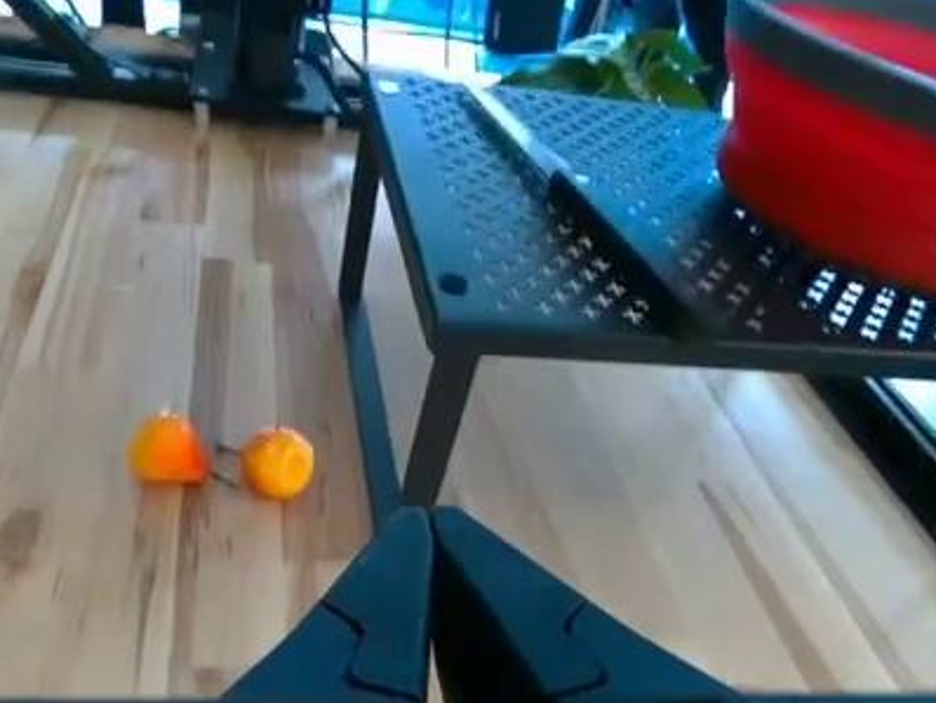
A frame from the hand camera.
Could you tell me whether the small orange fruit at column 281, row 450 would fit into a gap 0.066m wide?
yes

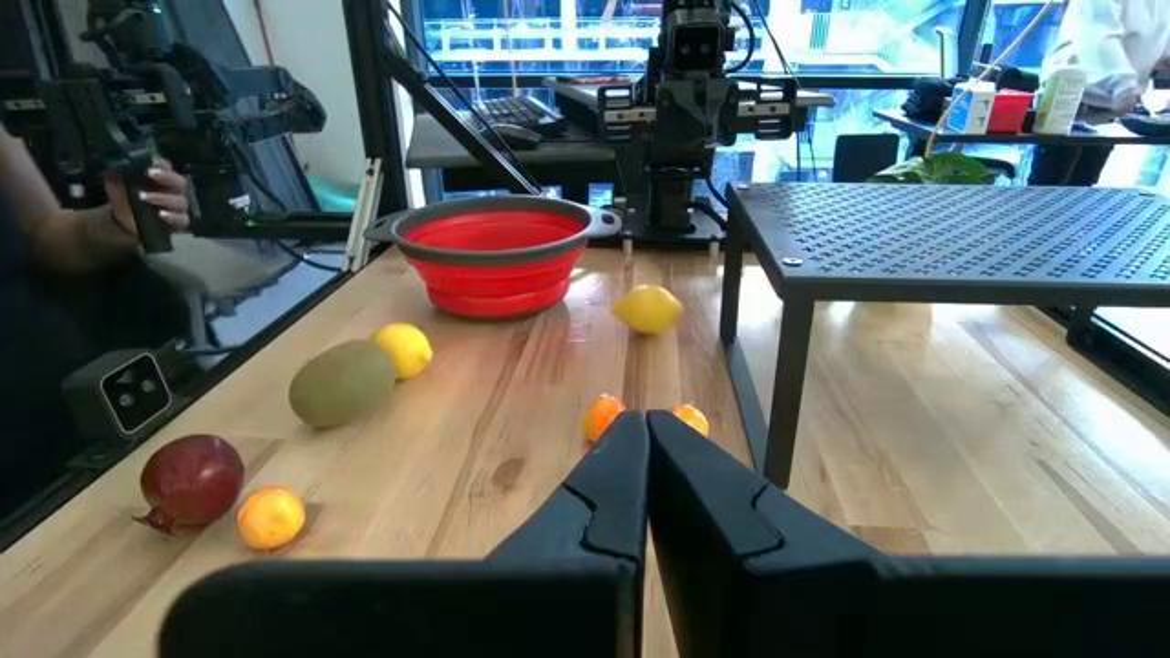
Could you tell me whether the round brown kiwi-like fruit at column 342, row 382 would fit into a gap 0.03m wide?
no

